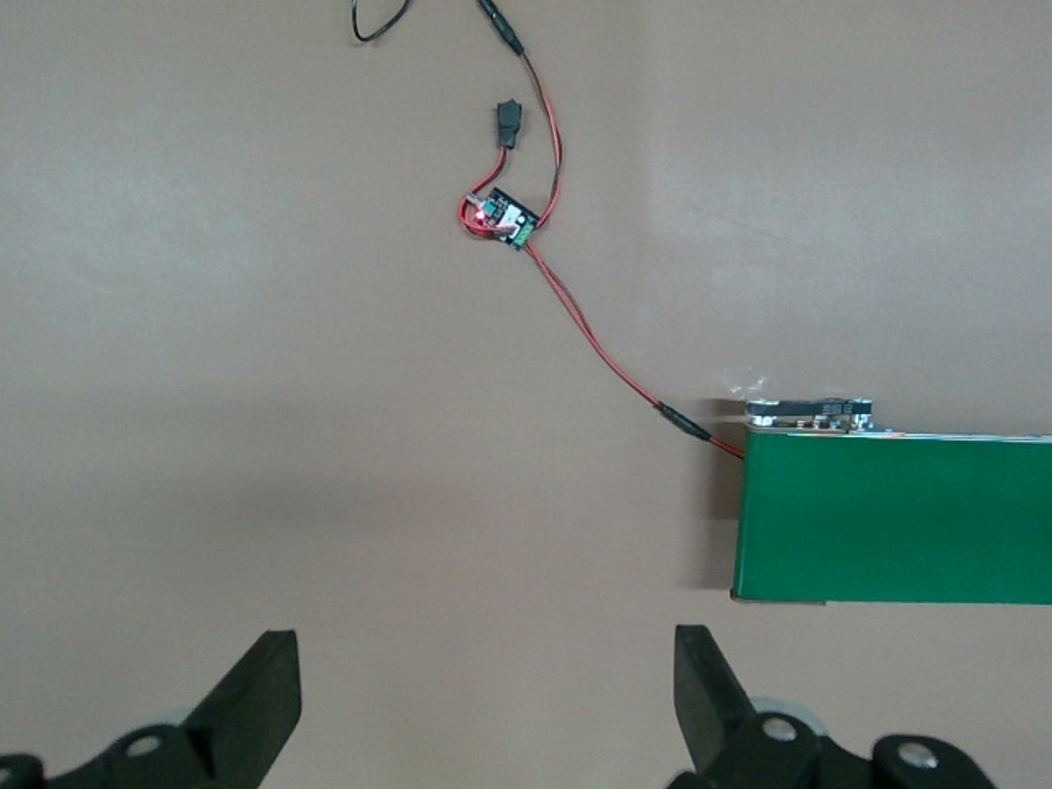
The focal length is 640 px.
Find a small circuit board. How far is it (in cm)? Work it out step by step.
Pixel: (510, 217)
Edge pixels: (482, 203), (530, 235)
Size in pixels = √((530 − 482)² + (235 − 203)²) = 58 px
True size ≈ 5.0 cm
Distance from the camera = focal length × true size ÷ size in pixels = 640 × 5.0 ÷ 58 = 55.2 cm
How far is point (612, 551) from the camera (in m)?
0.62
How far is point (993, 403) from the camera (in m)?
0.60
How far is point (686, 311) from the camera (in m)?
0.59
